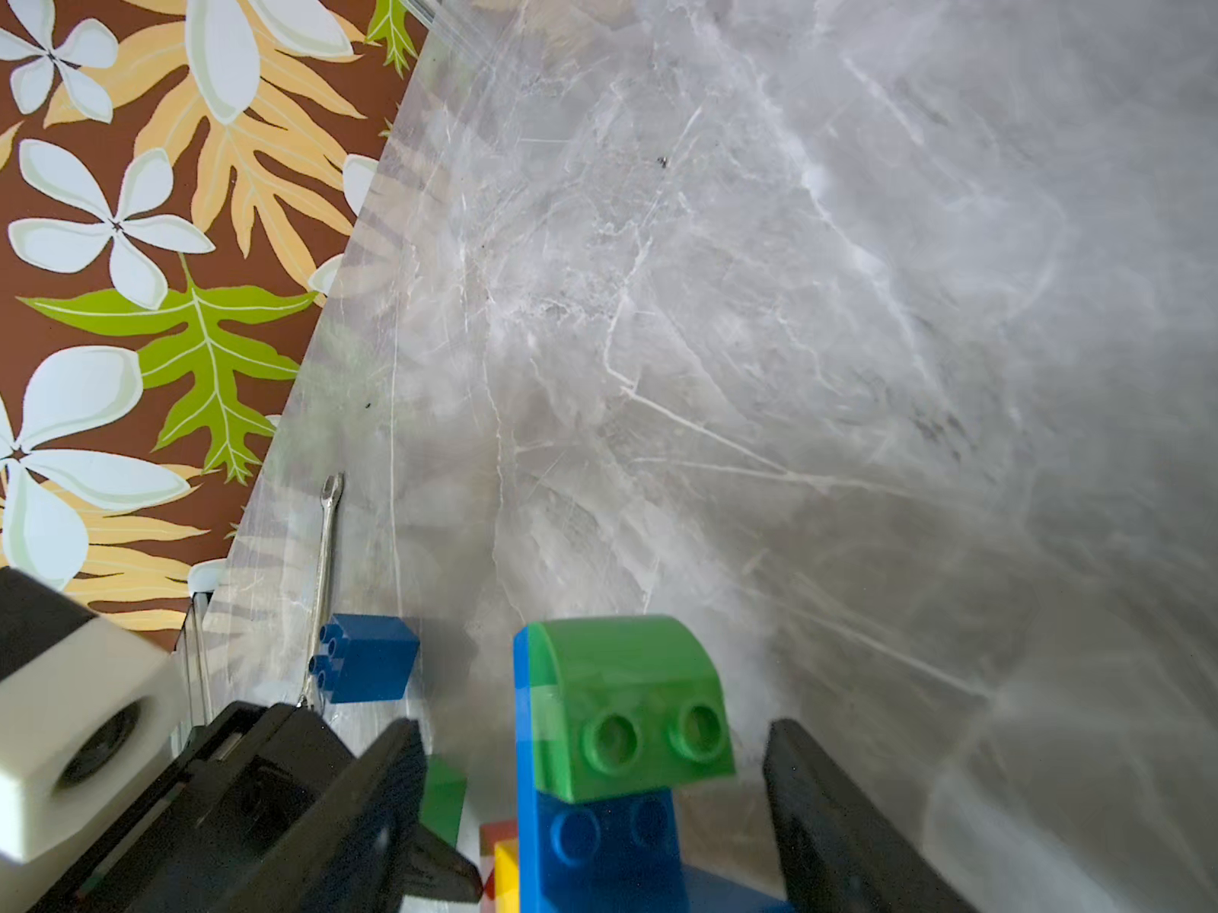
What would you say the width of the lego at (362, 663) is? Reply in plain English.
Edge to edge, the lego at (362, 663) spans 0.052 meters.
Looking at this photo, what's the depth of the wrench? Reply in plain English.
The camera is separated from the wrench by 0.415 meters.
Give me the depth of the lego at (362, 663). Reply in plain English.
The image puts the lego at (362, 663) at a depth of 0.264 meters.
